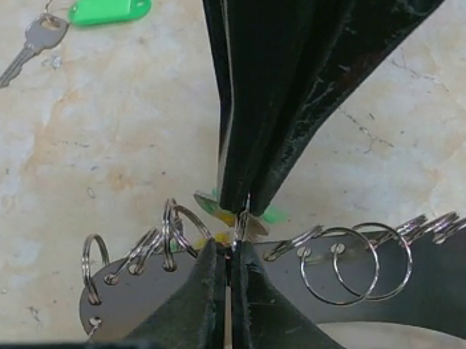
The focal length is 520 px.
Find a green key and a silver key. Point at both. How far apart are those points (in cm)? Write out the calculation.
Green key: pixel (120, 5), depth ≈ 29.0 cm
Silver key: pixel (45, 32), depth ≈ 29.8 cm
Offset in the image plane ≈ 4.6 cm
Depth offset = 29.8 - 29.0 = 0.8 cm
Straight-line distance = √(offset in the image plane² + depth offset²) = √(4.6² + 0.8²) = 4.7 cm
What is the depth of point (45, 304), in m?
0.232
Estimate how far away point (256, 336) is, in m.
0.082
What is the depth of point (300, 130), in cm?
11.6
